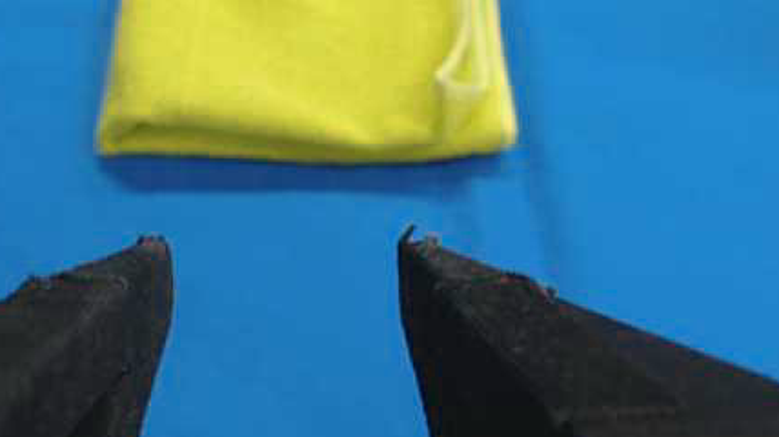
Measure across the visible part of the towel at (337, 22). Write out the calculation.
Actual size: about 14.5 cm
Edge pixels: (117, 16), (499, 28)
Size in the image = sqrt((499 - 117)^2 + (28 - 16)^2) = 382 px
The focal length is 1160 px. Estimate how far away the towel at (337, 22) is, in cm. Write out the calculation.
Distance = focal length * actual size / size in the image = 1160 * 14.5 / 382 = 44.0 cm
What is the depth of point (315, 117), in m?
0.41
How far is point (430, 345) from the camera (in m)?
0.14
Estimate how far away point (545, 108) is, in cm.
43.2
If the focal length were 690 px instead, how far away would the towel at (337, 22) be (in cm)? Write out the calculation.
Distance = focal length * actual size / size in the image = 690 * 14.5 / 382 = 26.2 cm
